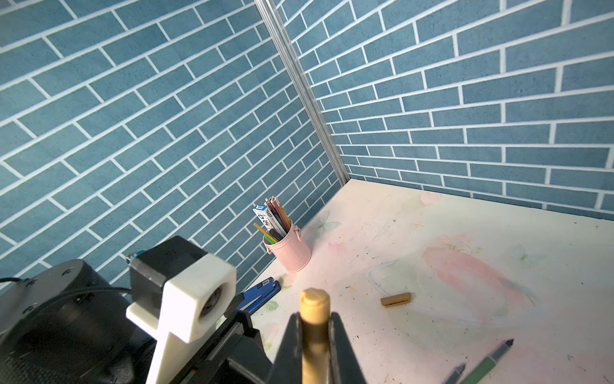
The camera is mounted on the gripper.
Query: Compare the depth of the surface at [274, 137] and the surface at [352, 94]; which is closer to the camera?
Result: surface at [352, 94]
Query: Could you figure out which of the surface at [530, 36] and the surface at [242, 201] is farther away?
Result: surface at [242, 201]
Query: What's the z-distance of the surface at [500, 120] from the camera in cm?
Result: 38.9
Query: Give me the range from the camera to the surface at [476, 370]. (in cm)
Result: 30.3
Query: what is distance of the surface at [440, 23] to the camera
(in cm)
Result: 36.4
